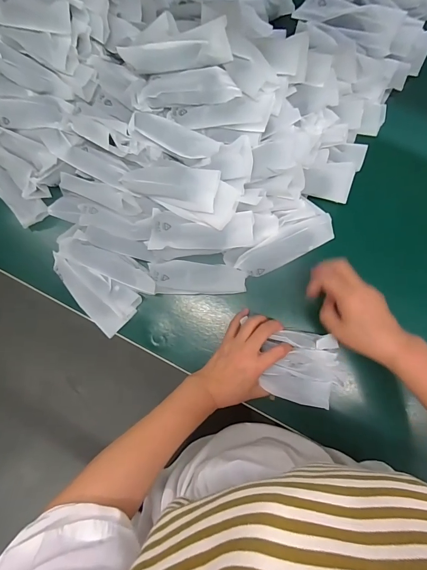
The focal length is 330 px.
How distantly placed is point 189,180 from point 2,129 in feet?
1.201

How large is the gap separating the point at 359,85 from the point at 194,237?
322 millimetres

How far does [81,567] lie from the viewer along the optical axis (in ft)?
0.806

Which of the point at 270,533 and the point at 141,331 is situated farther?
the point at 141,331

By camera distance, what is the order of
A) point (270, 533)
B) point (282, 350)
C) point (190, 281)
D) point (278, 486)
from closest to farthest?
point (270, 533)
point (278, 486)
point (282, 350)
point (190, 281)

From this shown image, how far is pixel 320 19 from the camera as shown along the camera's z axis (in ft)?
1.627

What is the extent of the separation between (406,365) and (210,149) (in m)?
0.359

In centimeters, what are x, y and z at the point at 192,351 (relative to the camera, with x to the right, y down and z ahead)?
(-3.3, 10.5, 51.9)

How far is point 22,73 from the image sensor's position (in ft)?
1.667

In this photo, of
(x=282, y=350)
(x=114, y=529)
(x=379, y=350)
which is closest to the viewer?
(x=114, y=529)

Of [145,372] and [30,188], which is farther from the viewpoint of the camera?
[145,372]

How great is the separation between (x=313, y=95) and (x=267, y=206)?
6.35 inches

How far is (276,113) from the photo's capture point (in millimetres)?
442

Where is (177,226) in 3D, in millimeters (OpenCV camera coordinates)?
(-53, -85, 483)

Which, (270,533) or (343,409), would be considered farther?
(343,409)

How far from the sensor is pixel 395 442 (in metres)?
0.461

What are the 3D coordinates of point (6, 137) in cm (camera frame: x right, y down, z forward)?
(-35.0, -24.9, 56.1)

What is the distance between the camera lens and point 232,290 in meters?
0.510

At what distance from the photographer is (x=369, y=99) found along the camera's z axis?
49.2 cm

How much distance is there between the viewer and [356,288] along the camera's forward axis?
40.0cm

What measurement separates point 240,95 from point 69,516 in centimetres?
50.7

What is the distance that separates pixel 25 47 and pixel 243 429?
25.50 inches

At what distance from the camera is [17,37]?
0.507 meters
